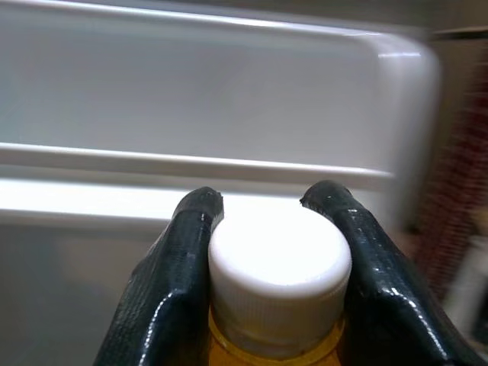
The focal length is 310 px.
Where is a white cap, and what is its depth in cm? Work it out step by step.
Position in the image: (280, 261)
Endpoints: (212, 286), (348, 276)
Span in the image = sqrt((348 - 212)^2 + (286 - 276)^2) = 136 px
Actual span ≈ 2.7 cm
Depth = focal length * actual span / span in the image = 310 * 2.7 / 136 = 6.2 cm
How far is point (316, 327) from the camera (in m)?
0.060
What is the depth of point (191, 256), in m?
0.063
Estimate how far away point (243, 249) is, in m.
0.063
